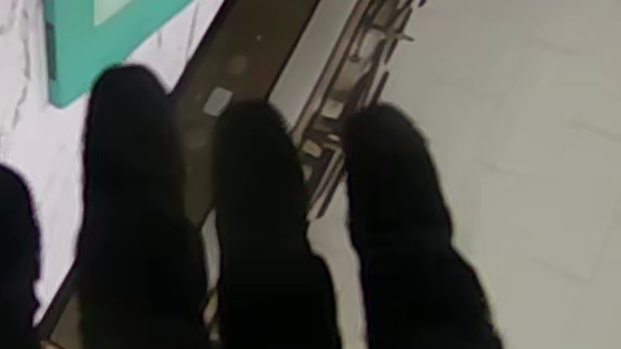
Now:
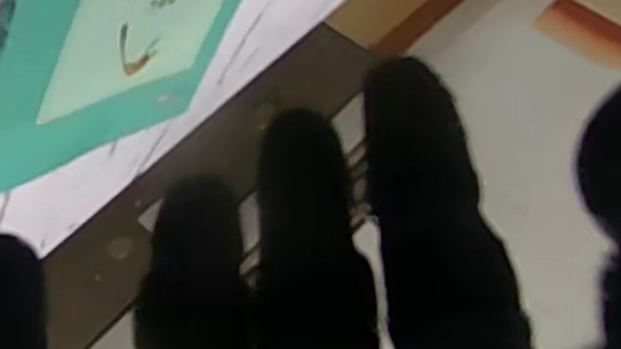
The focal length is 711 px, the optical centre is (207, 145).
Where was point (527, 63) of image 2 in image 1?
out of view
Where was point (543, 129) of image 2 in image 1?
out of view
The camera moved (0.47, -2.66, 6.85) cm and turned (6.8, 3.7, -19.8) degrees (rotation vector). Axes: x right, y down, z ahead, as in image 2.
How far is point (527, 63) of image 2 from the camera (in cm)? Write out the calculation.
Match in image 1: out of view, so can't triangulate
Depth by eye ~ 84.6 cm
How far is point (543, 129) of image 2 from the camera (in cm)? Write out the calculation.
Match in image 1: out of view, so can't triangulate
Depth by eye ~ 79.4 cm
